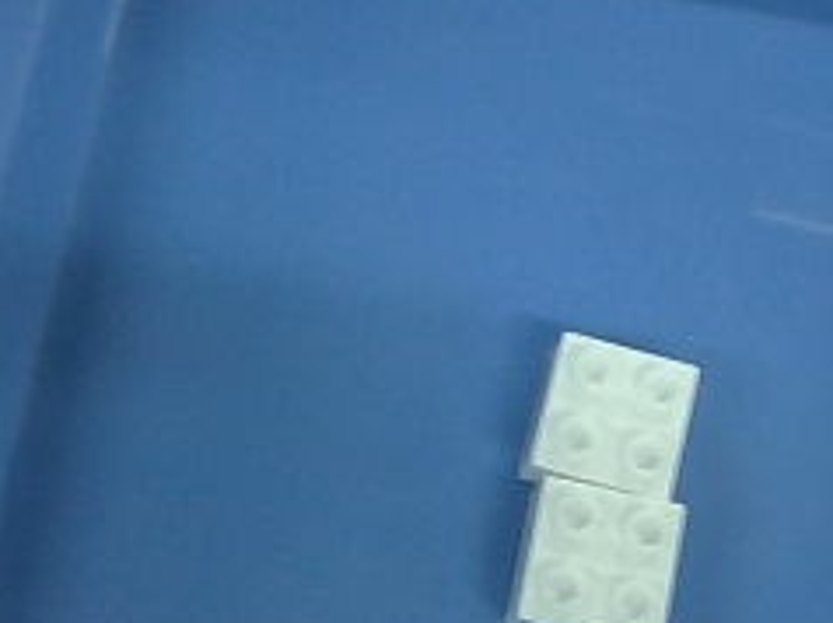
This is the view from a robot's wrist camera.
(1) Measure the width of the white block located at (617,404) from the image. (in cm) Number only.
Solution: 3.3
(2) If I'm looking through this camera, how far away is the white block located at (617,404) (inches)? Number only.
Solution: 14.2
